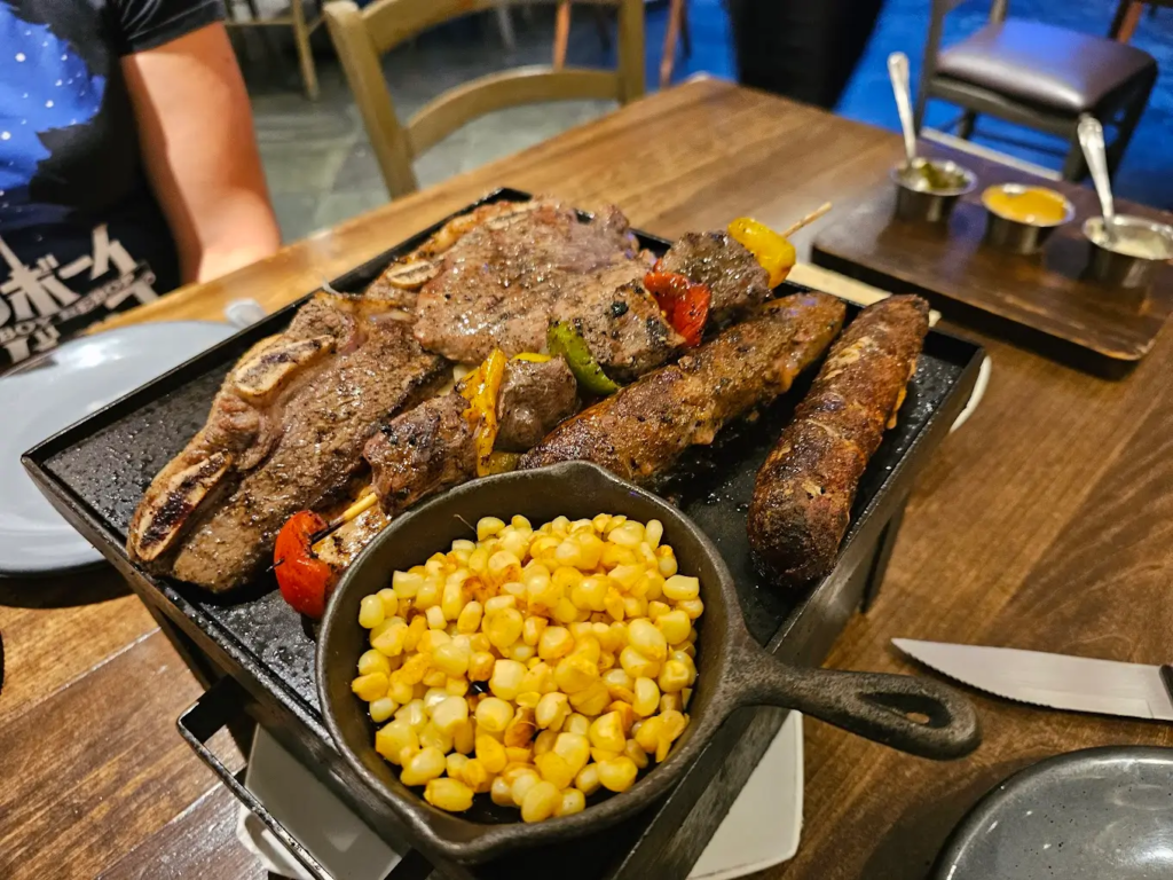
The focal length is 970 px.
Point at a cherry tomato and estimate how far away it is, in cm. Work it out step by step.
Pixel: (301, 566)
Edges: (296, 513), (309, 617)
Size in pixels = sqrt((309 - 296)^2 + (617 - 513)^2) = 105 px
Physical size ≈ 4.5 cm
Distance = focal length * physical size / size in pixels = 970 * 4.5 / 105 = 41.6 cm
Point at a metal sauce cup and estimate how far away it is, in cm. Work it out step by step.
Pixel: (1021, 228)
Edges: (985, 225), (1075, 214)
Size in pixels = sqrt((1075 - 985)^2 + (225 - 214)^2) = 91 px
Physical size ≈ 7.1 cm
Distance = focal length * physical size / size in pixels = 970 * 7.1 / 91 = 75.7 cm
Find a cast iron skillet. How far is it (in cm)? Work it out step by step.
Pixel: (707, 701)
Edges: (323, 631), (970, 706)
Size in pixels = sqrt((970 - 323)^2 + (706 - 631)^2) = 651 px
Physical size ≈ 23.7 cm
Distance = focal length * physical size / size in pixels = 970 * 23.7 / 651 = 35.3 cm
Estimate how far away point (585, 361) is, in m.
0.499
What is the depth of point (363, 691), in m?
0.367
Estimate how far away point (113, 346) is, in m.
0.623
